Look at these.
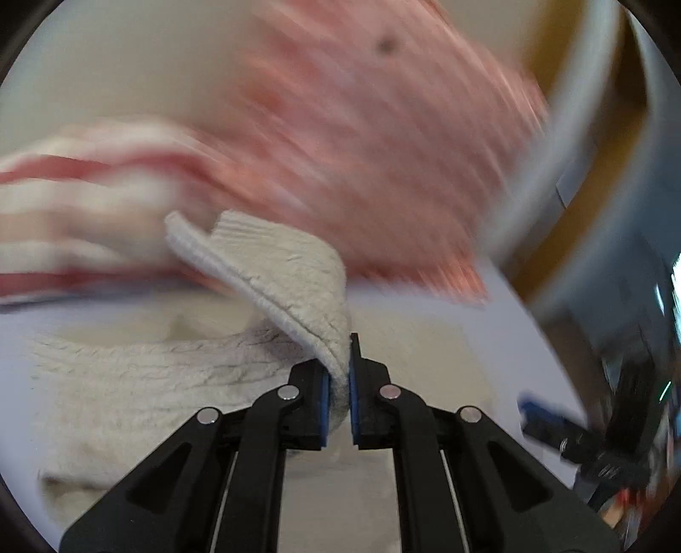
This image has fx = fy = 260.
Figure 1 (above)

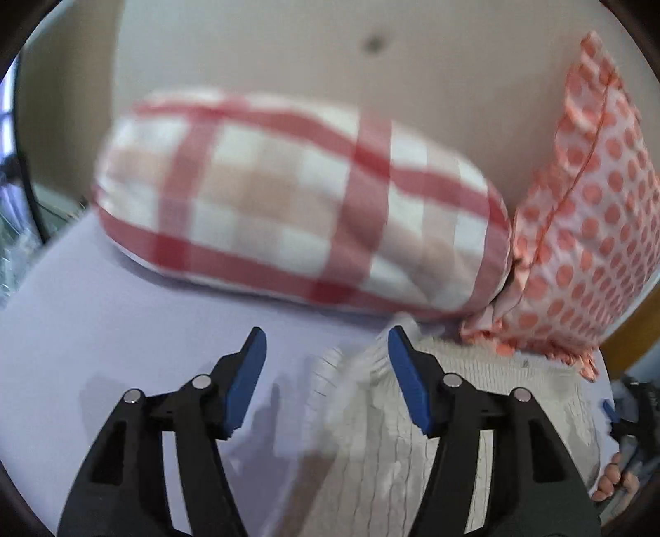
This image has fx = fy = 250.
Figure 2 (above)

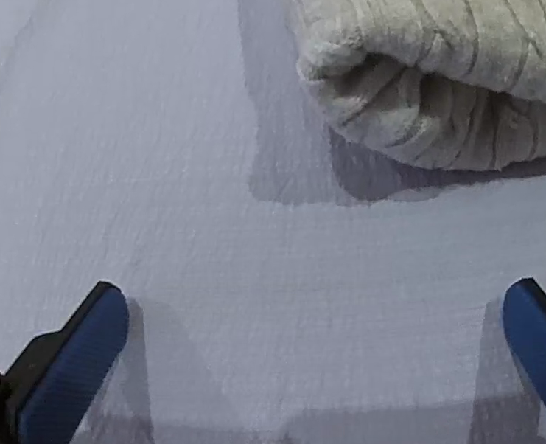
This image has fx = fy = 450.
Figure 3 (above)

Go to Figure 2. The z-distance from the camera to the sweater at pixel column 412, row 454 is sixteen centimetres.
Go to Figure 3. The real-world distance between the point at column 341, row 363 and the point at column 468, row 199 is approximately six centimetres.
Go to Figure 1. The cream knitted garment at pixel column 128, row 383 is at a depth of sixteen centimetres.
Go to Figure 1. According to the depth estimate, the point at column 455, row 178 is thirty-one centimetres from the camera.
